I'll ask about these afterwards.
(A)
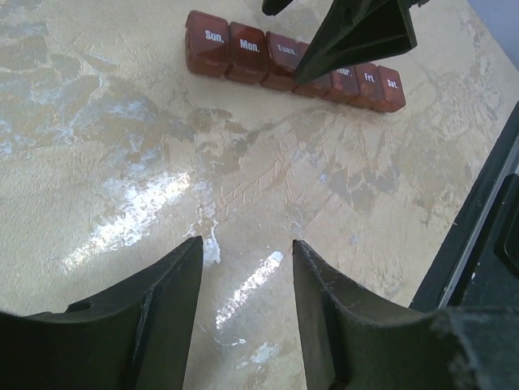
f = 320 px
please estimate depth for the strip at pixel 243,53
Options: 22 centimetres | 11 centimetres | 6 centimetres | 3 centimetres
22 centimetres
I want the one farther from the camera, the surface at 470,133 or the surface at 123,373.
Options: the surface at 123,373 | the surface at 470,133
the surface at 470,133
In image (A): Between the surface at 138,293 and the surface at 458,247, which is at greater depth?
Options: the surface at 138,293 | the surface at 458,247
the surface at 458,247
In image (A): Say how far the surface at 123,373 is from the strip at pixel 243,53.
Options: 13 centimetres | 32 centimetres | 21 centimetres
21 centimetres
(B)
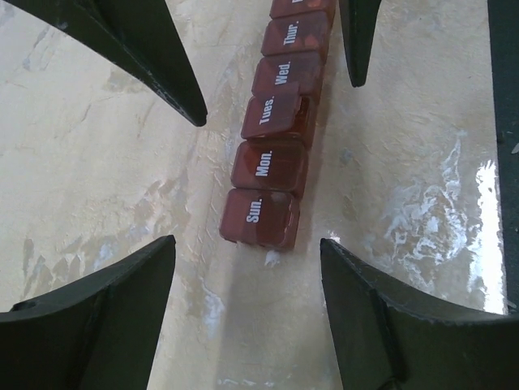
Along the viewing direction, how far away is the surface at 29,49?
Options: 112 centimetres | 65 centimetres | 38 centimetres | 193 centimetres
38 centimetres
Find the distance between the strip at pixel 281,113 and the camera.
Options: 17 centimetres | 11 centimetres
17 centimetres
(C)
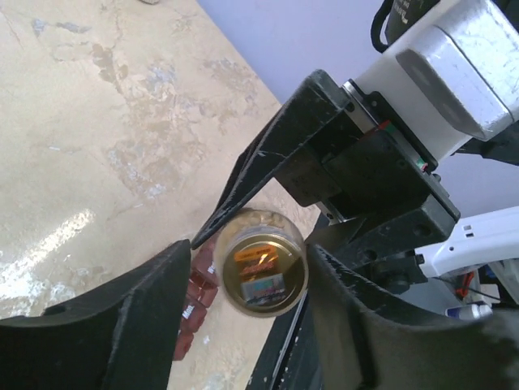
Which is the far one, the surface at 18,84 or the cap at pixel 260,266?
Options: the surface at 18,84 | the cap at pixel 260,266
the surface at 18,84
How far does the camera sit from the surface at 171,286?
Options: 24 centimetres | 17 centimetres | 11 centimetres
11 centimetres
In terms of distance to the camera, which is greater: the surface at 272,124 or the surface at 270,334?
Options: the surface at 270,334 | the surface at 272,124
the surface at 270,334
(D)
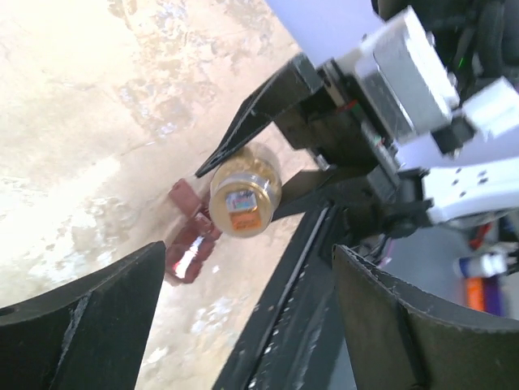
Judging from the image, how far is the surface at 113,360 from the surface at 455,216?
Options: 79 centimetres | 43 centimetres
43 centimetres
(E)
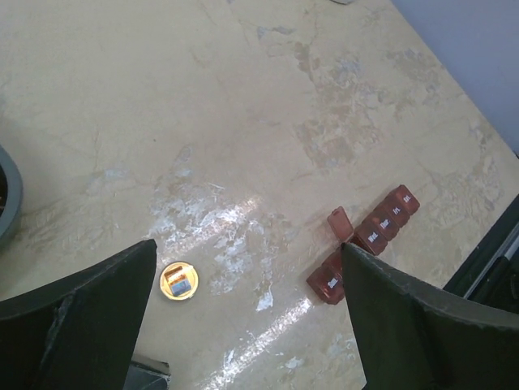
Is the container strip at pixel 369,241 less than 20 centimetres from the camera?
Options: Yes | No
No
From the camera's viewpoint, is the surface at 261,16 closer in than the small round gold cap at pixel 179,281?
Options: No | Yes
No
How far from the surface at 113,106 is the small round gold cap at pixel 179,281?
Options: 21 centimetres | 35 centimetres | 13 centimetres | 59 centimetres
21 centimetres
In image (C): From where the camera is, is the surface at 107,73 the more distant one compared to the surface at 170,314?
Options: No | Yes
Yes
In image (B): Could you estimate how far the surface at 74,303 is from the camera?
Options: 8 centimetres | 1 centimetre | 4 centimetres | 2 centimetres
8 centimetres
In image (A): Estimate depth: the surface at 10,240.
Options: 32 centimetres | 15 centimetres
15 centimetres
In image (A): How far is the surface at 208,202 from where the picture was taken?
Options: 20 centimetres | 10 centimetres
20 centimetres
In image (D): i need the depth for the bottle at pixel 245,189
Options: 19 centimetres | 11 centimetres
19 centimetres
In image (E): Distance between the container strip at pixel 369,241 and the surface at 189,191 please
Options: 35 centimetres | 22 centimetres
22 centimetres
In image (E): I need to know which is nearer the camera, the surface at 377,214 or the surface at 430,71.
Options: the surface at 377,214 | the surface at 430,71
the surface at 377,214
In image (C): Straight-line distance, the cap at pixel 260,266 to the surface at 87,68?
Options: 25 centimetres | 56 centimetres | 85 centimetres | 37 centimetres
37 centimetres
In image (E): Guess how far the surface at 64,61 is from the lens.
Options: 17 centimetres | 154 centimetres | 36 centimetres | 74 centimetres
36 centimetres
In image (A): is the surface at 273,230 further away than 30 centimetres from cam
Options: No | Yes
No
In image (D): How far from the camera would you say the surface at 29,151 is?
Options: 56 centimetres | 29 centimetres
29 centimetres
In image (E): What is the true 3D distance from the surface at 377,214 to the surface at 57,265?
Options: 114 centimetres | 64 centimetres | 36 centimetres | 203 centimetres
36 centimetres
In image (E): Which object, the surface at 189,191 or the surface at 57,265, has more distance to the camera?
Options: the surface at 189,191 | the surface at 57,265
the surface at 189,191
